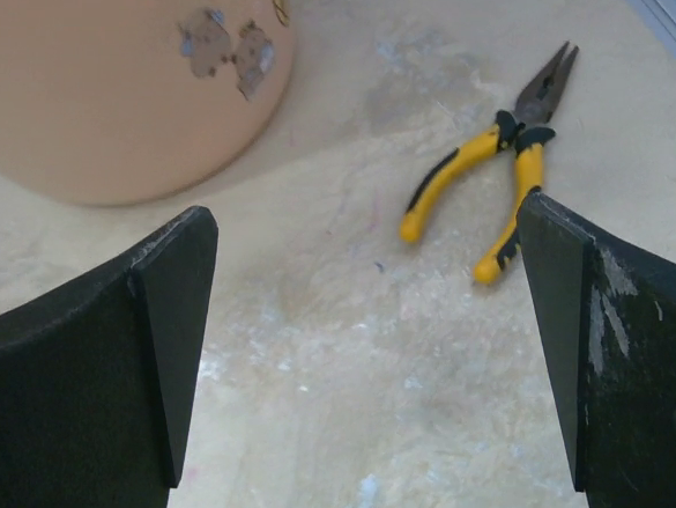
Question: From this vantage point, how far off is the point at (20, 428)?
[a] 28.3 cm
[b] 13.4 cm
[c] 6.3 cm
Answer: c

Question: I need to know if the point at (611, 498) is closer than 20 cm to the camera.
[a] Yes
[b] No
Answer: a

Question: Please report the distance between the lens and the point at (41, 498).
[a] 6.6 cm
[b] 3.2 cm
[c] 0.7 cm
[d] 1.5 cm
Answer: a

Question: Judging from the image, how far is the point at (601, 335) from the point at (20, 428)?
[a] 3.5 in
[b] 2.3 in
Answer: a

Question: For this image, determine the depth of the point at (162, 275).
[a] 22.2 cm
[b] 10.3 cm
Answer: b

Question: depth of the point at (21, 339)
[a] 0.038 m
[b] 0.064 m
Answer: b

